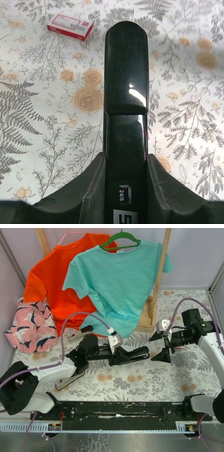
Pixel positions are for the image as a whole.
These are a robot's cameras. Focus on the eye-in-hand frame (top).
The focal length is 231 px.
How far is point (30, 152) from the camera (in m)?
0.290
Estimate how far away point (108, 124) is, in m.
0.134
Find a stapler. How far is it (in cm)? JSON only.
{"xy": [126, 93], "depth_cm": 13.5}
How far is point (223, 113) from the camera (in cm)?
35.4
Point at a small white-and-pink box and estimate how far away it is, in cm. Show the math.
Position in the image: (70, 26)
Opposite edges: (51, 20), (90, 32)
Span in the image = √((90 - 51)² + (32 - 20)²) = 41 px
Actual span ≈ 7.2 cm
Depth = focal length · actual span / span in the image = 231 · 7.2 / 41 = 40.6 cm
